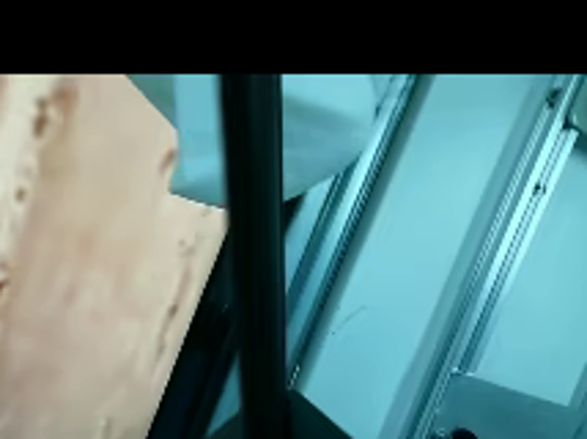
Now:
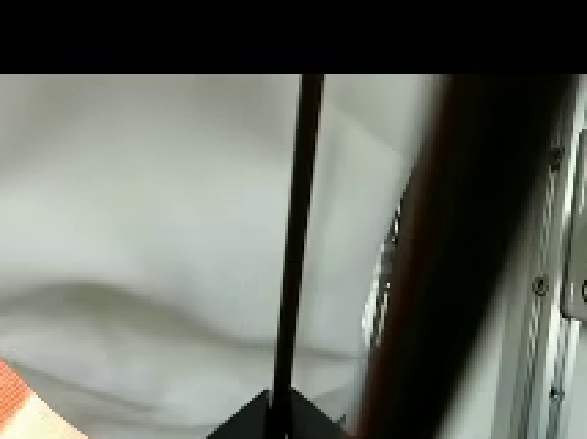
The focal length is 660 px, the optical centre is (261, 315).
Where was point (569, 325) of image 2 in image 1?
[567, 133]
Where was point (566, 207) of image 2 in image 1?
out of view
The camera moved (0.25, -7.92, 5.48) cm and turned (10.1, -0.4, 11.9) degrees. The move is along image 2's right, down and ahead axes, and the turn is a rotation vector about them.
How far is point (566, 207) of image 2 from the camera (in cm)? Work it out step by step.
In image 1: out of view, so can't triangulate
Depth ~ 34.0 cm
